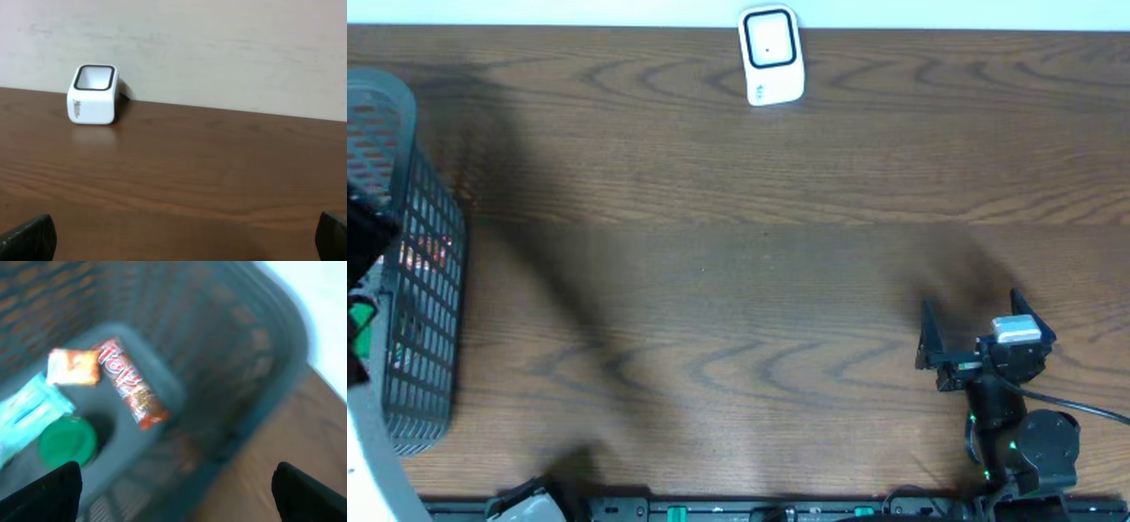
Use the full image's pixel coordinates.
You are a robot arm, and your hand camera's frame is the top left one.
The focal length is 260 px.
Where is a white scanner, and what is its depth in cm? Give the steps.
Location: (96, 95)
Opposite edges: (67, 93), (116, 93)
Size in pixels = 116 − 67 = 49 px
Actual size ≈ 8.9 cm
Depth = focal length × actual size / size in pixels = 260 × 8.9 / 49 = 47.2 cm
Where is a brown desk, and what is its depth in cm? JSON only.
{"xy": [250, 184], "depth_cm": 37.2}
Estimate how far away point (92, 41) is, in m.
0.56
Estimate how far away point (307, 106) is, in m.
0.57
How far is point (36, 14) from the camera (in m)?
0.55
